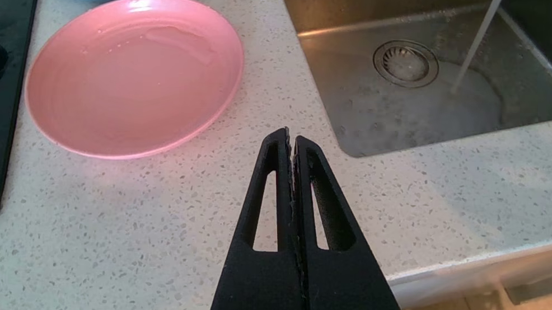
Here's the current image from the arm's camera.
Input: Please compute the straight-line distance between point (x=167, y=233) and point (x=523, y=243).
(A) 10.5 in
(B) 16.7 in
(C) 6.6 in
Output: (A)
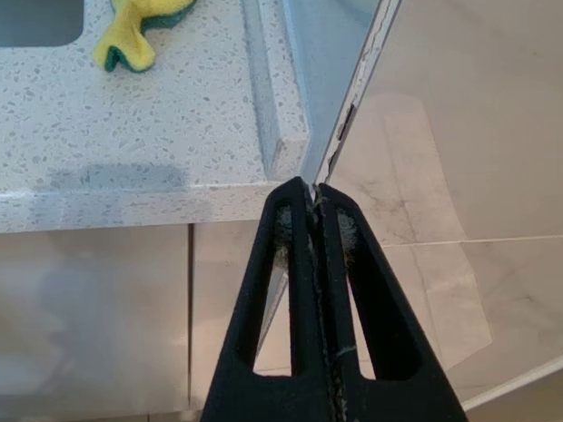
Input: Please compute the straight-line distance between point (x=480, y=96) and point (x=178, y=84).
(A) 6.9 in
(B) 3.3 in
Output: (A)
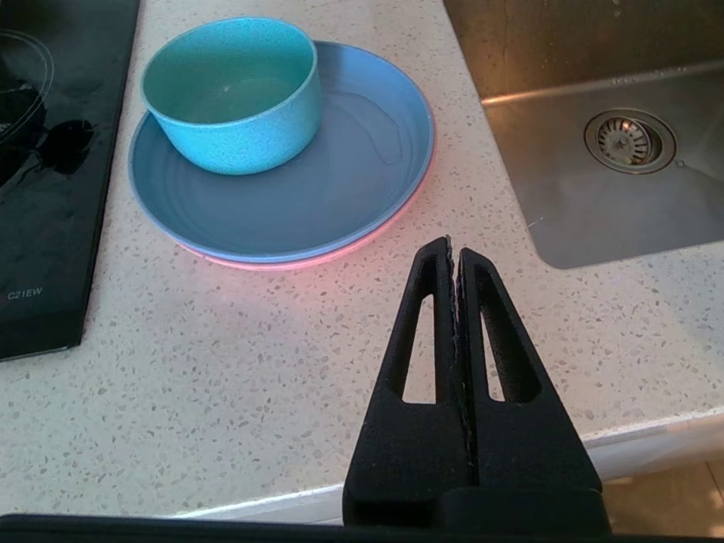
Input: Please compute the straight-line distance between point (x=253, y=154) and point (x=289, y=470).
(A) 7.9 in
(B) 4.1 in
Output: (A)
